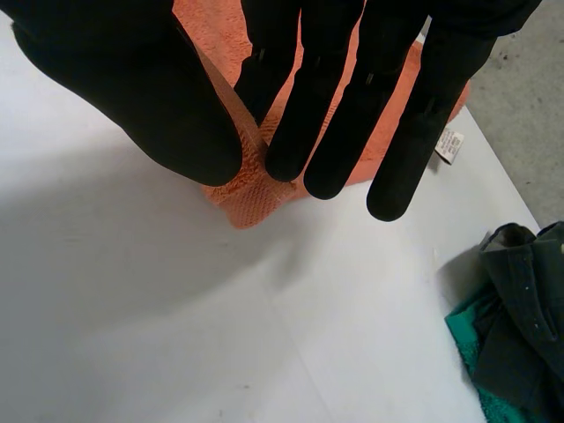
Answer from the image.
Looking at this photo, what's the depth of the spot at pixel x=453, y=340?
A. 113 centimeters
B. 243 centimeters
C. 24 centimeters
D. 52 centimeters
C. 24 centimeters
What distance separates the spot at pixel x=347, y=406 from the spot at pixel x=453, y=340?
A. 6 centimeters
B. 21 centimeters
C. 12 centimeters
C. 12 centimeters
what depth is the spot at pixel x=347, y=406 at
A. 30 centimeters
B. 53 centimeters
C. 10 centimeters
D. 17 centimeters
D. 17 centimeters
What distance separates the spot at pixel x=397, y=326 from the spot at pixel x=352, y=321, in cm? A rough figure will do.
4 centimeters
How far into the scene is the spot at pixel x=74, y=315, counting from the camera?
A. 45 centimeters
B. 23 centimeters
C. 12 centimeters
C. 12 centimeters
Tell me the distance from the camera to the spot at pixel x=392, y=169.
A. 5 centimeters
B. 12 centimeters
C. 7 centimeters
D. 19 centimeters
B. 12 centimeters
